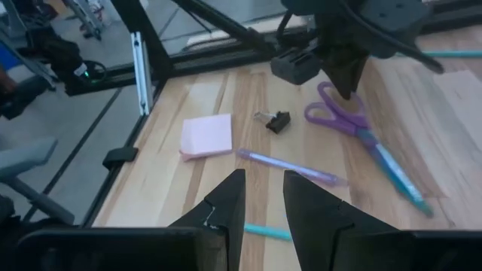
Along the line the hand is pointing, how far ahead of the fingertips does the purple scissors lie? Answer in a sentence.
Along the gripper's pointing direction, the purple scissors lie ahead of the fingertips by 20.7 cm.

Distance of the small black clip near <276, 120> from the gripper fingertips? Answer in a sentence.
The separation between the fingertips and the small black clip near <276, 120> measures 23.4 cm.

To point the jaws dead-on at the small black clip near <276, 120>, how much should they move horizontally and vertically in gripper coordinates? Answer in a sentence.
The sideways and vertical offset from the gripper's axis to the small black clip near <276, 120> is 3.7 cm to the right and 4.2 cm down.

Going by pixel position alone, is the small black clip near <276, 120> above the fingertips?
Yes.

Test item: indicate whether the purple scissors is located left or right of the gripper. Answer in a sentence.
With respect to the fingers, the purple scissors are located on the right.

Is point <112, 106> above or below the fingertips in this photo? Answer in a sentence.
In the photo, point <112, 106> is above the fingertips.

